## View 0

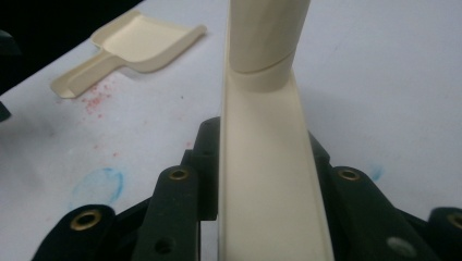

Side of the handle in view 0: left.
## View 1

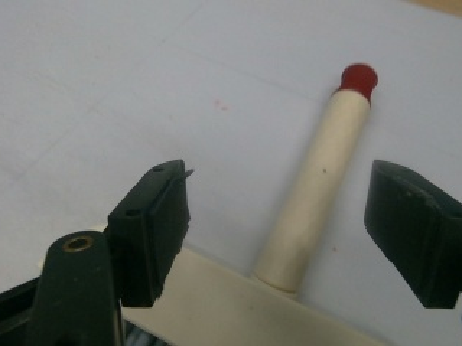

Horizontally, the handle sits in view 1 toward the right.
